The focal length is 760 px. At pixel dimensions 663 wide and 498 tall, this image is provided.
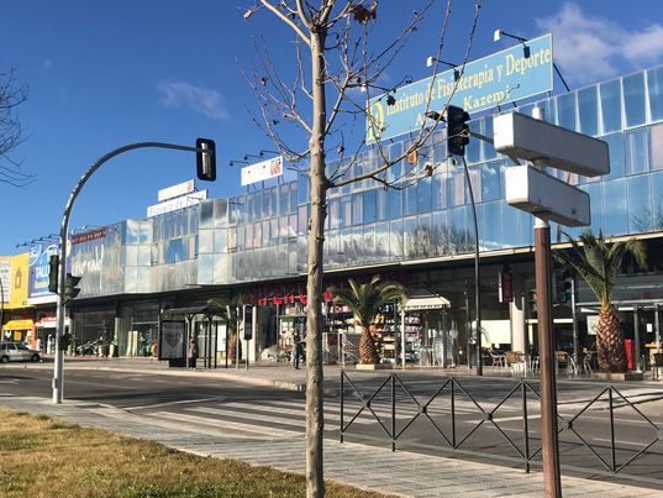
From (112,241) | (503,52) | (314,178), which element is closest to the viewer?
(314,178)

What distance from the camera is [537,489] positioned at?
7515 mm

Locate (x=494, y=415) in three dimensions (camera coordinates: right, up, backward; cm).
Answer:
(218, -223, -1030)

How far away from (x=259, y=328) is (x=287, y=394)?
1049 inches

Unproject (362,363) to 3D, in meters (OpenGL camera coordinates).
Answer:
(1.42, -5.31, -35.38)

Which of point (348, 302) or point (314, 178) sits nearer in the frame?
point (314, 178)

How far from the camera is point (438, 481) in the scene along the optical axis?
789 centimetres

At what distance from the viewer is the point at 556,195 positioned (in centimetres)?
641

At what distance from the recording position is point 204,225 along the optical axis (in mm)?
50531

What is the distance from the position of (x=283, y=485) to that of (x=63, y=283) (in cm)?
1255

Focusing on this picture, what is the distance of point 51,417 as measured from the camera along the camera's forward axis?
45.2ft

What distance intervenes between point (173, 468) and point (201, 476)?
53cm

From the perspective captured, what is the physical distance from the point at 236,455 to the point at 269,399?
997 centimetres

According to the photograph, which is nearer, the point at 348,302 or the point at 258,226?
the point at 348,302

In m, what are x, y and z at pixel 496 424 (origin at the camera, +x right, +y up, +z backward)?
(2.28, -2.42, -10.64)

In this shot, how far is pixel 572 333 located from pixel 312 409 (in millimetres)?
30022

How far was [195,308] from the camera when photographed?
3669 centimetres

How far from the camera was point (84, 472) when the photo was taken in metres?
7.61

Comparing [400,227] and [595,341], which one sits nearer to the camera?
[595,341]

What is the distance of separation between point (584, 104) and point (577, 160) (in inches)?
1016

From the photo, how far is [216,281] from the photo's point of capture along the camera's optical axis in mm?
49320

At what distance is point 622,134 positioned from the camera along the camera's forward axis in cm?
2908

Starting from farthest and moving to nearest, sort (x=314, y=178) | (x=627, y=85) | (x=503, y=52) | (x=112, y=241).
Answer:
(x=112, y=241) → (x=503, y=52) → (x=627, y=85) → (x=314, y=178)
